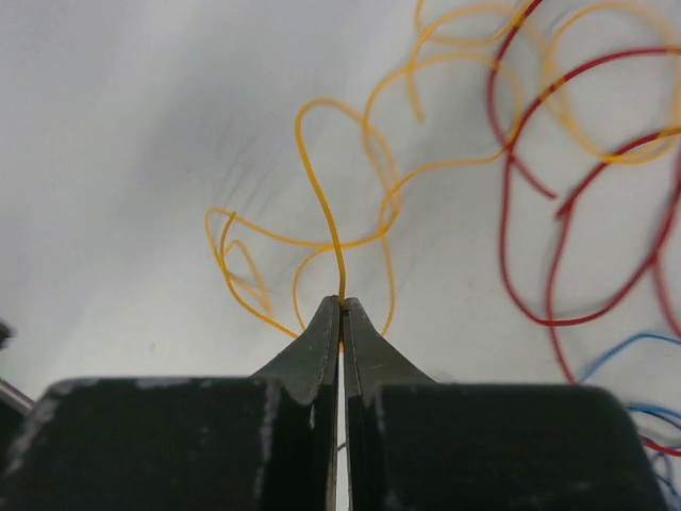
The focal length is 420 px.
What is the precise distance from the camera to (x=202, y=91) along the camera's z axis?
0.828ft

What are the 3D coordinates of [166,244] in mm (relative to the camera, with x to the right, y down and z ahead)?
(-117, -9, 272)

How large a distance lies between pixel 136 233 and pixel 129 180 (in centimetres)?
3.5

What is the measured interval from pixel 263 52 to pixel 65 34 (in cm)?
12.9

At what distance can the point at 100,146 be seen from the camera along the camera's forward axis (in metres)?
0.267

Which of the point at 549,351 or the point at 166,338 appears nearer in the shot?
the point at 549,351

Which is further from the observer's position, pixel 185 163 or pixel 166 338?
pixel 166 338

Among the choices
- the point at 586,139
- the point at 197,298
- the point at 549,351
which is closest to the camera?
the point at 586,139

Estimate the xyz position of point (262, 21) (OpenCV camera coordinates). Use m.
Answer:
(-0.048, -0.138, 0.241)

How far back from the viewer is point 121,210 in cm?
27.2

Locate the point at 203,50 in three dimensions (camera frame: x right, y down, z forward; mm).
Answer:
(-85, -125, 248)

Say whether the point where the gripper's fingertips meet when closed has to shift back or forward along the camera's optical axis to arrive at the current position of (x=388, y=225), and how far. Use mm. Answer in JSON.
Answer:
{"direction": "forward", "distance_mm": 101}

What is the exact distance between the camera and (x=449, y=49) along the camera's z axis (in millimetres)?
230

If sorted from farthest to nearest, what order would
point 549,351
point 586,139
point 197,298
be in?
point 197,298, point 549,351, point 586,139

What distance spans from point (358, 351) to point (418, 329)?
173mm

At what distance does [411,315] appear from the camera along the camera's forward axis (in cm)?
25.8

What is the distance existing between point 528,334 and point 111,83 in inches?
11.88

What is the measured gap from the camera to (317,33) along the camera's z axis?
0.780 feet

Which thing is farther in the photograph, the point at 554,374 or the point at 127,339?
the point at 127,339

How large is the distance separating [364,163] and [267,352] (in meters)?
0.137

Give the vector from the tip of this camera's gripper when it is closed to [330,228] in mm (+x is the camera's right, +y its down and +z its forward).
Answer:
(-8, -35, 106)

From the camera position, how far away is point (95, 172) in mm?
271

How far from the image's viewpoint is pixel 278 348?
0.274 meters

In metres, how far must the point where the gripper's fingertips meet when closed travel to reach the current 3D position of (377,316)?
0.115

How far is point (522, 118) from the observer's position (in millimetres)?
230

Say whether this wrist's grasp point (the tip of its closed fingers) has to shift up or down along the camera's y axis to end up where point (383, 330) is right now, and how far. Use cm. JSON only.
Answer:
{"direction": "down", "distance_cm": 2.9}

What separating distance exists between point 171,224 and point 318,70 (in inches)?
5.25
